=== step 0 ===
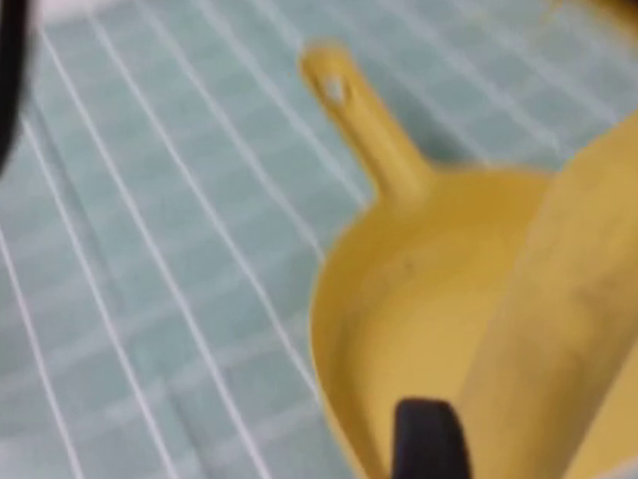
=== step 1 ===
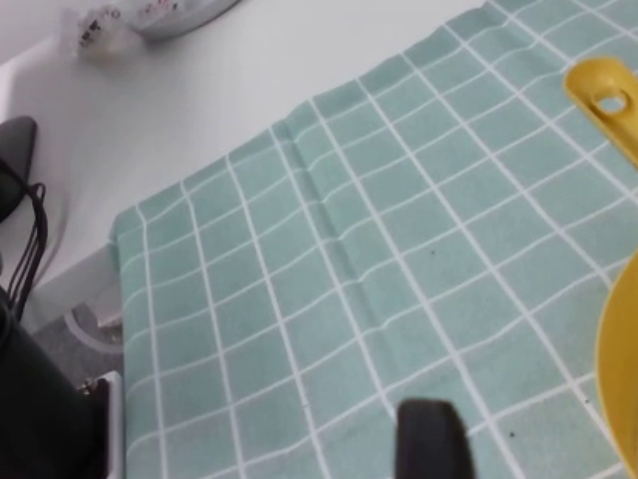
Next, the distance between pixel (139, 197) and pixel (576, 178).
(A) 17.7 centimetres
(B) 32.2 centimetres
(B) 32.2 centimetres
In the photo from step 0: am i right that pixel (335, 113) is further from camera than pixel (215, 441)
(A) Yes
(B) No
(A) Yes
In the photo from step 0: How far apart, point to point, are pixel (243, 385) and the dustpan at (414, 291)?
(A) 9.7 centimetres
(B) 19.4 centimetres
(A) 9.7 centimetres
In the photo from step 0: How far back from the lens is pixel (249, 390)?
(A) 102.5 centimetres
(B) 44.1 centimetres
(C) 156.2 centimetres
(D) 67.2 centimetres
(B) 44.1 centimetres
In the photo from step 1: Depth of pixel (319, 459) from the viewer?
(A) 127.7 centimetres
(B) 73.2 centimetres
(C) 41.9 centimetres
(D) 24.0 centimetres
(C) 41.9 centimetres
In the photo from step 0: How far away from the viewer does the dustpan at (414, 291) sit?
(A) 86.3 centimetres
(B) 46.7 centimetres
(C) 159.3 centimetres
(B) 46.7 centimetres
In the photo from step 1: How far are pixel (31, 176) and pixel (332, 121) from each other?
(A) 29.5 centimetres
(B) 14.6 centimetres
(A) 29.5 centimetres
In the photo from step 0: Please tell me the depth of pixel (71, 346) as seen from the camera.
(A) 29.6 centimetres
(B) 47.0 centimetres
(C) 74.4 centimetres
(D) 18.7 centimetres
(B) 47.0 centimetres
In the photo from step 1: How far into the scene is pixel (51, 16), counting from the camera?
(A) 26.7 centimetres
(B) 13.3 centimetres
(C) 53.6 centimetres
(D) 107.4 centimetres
(D) 107.4 centimetres
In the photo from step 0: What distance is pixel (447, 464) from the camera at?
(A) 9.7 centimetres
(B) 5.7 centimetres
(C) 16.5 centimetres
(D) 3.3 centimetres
(A) 9.7 centimetres
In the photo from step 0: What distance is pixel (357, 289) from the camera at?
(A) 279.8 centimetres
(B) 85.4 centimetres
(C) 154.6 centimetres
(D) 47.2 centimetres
(D) 47.2 centimetres
